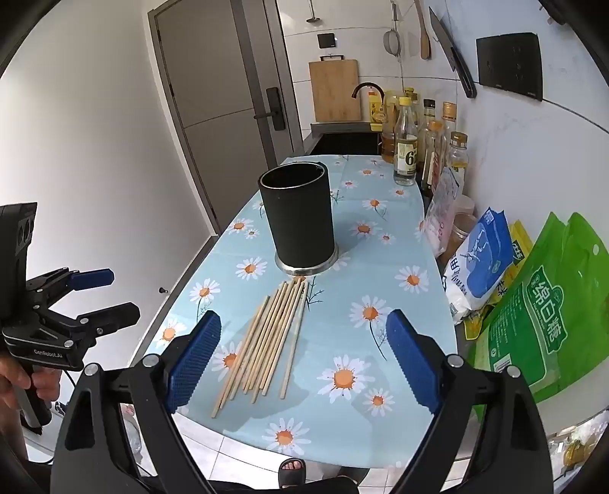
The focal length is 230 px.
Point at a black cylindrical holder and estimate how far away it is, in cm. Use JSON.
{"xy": [295, 191], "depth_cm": 30.9}
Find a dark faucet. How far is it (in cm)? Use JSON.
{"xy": [362, 84], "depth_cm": 84.7}
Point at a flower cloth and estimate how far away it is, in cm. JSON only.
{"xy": [349, 409], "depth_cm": 22.7}
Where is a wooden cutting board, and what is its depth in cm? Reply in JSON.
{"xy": [335, 79], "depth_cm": 98.4}
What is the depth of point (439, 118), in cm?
46.4
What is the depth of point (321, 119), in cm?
116.7
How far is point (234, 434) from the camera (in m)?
0.214
